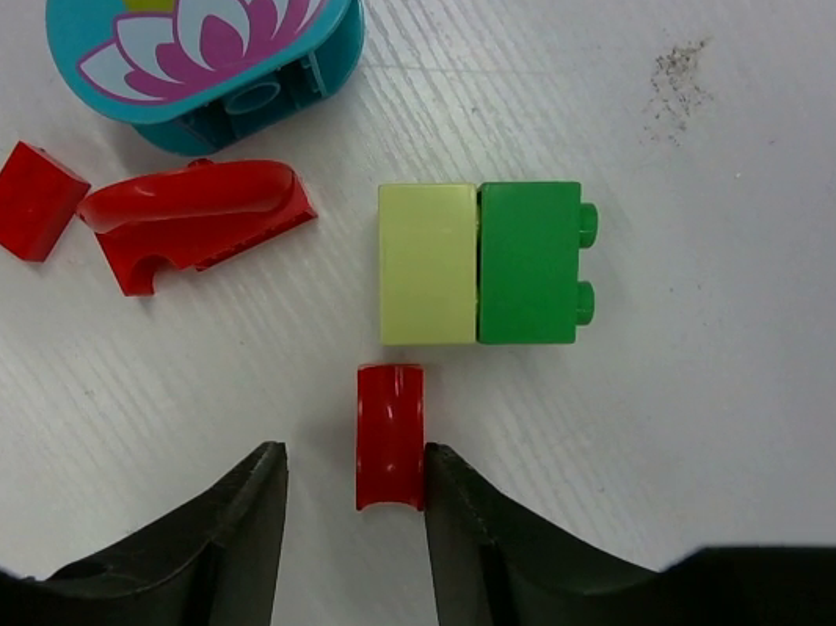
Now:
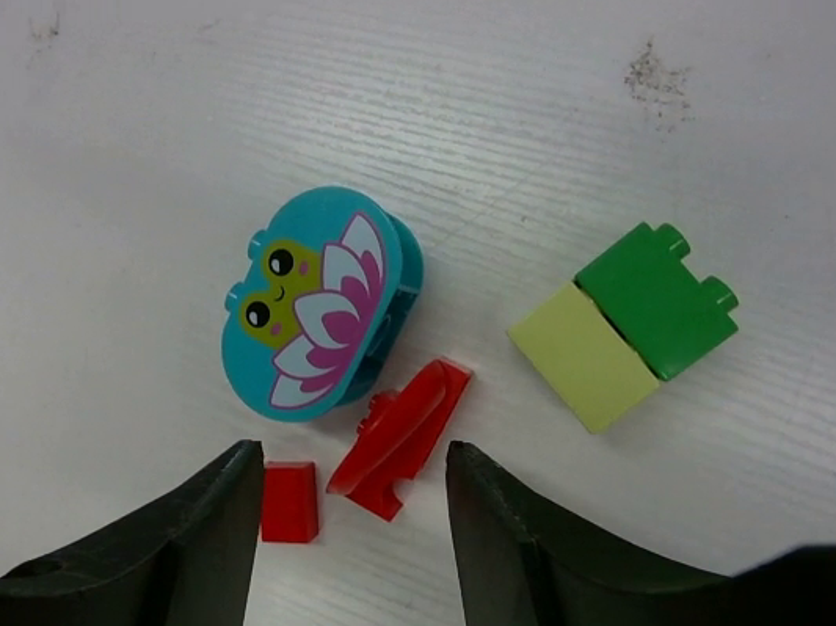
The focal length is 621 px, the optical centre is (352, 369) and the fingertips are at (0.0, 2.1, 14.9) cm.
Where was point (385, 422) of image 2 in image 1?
[187, 182]
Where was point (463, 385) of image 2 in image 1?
[298, 219]
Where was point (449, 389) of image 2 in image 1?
[280, 208]
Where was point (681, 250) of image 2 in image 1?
[586, 239]
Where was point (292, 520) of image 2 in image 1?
[22, 225]
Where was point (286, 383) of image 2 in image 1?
[113, 57]
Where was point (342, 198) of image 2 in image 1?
out of view
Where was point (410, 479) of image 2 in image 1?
[176, 270]
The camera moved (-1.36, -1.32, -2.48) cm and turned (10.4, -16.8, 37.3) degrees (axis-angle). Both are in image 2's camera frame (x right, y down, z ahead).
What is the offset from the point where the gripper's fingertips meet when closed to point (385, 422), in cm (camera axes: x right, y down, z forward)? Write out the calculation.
In image 1: (187, 182)
Lens distortion: small
With the camera's turn undone = (187, 182) rotated by (-10.4, 16.8, -37.3) degrees = (324, 371)
Shift in x = 324 - 385 = -61 px
Pixels from centre = 324 - 352 = -28 px
Depth = (focal length × move right - pixels from centre × move ahead) / shift = (621 × (-1.36) - (-28) × (-2.48)) / (-61) = (-844.56 - 69.44) / (-61) = -914 / (-61) = 15.0 cm
Right of the camera = (x - centre x) × depth / focal length = (385 - 352) × 15.0 / 621 = 0.8 cm
Down from the camera = (y - centre y) × depth / focal length = (422 - 369) × 15.0 / 621 = 1.3 cm
From the fingertips = (right, down, depth) - fingertips = (0.8, 1.3, 15.0) - (0.0, 2.1, 14.9) = (0.8, -0.8, 0.1) cm
Between the fingers? maybe
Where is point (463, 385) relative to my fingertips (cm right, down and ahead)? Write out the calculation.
In image 1: (298, 219)
Lens distortion: small
With the camera's turn undone = (298, 219) rotated by (-10.4, 16.8, -37.3) degrees = (425, 332)
Shift in y = 332 - 385 = -53 px
Pixels from centre = 332 - 369 = -37 px
Depth = (focal length × move down - pixels from centre × move ahead) / shift = (621 × (-1.32) - (-37) × (-2.48)) / (-53) = (-819.72 - 91.76) / (-53) = -911.48 / (-53) = 17.2 cm
Right of the camera = (x - centre x) × depth / focal length = (463 - 352) × 17.2 / 621 = 3.1 cm
Down from the camera = (y - centre y) × depth / focal length = (385 - 369) × 17.2 / 621 = 0.4 cm
From the fingertips = (right, down, depth) - fingertips = (3.1, 0.4, 17.2) - (0.0, 2.1, 14.9) = (3.1, -1.7, 2.3) cm
Between the fingers? no
